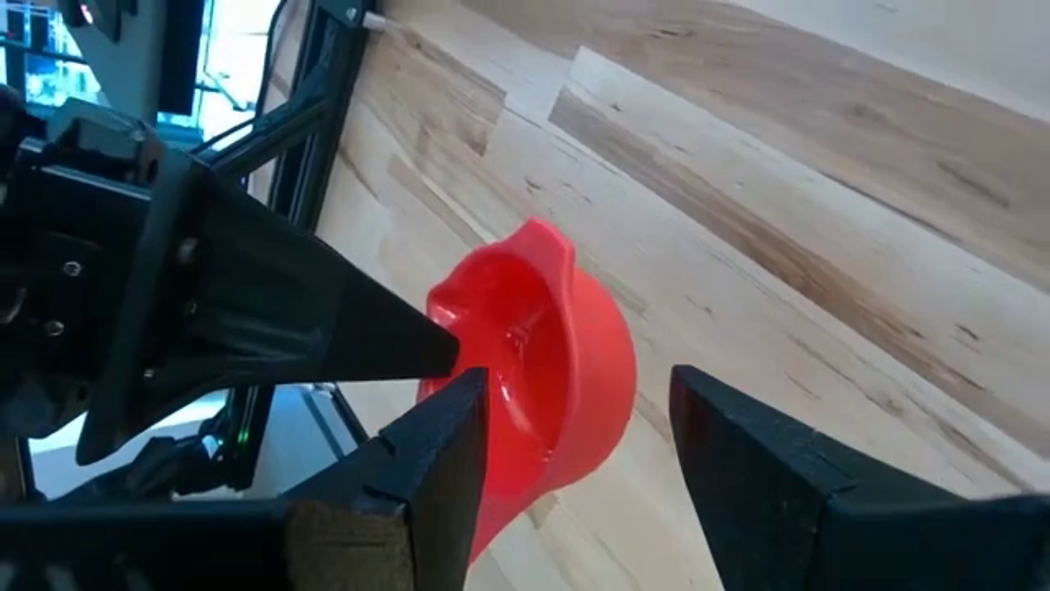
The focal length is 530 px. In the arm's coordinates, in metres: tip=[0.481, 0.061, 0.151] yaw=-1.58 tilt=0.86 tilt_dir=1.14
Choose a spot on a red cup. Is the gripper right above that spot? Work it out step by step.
Red cup: pixel (530, 312)
Where the gripper would land: (594, 385)
Offset right in the picture ≈ -0.032 m
Offset up in the picture ≈ 0.013 m
Picture right, in the arm's axes = (cos(yaw), sin(yaw)) = (cos(-1.58), sin(-1.58)) = (-0.009, -1.000)
Picture up, in the arm's axes = (-sin(yaw), cos(yaw)) = (1.000, -0.009)
Move = offset right * picture right + offset up * picture up = -0.032 * (-0.009, -1.000) + 0.013 * (1.000, -0.009) = (0.013, 0.032) m
Target = tip + move = (0.481, 0.061) + (0.013, 0.032) = (0.494, 0.093) m
Length of the move = sqrt(0.013^2 + 0.032^2) = 0.035 m
Lined up (within 0.02 m)? 0.035 >= 0.02, so no
